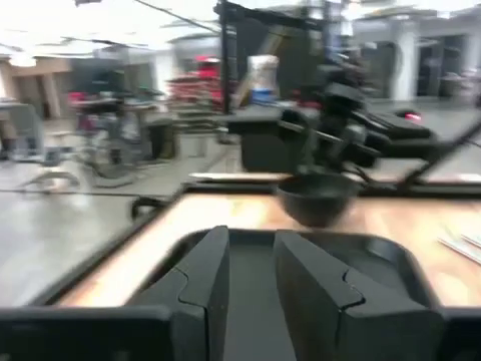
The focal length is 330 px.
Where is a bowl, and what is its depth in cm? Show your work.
Location: (326, 200)
Edges: (280, 200), (350, 200)
Size in the image = 350 - 280 = 70 px
Physical size ~ 11.9 cm
Depth = focal length * physical size / size in the image = 330 * 11.9 / 70 = 56.1 cm
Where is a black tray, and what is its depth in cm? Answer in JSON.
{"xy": [257, 337], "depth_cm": 35.4}
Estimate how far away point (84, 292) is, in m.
0.458
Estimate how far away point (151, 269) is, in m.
0.506
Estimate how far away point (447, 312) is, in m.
0.036
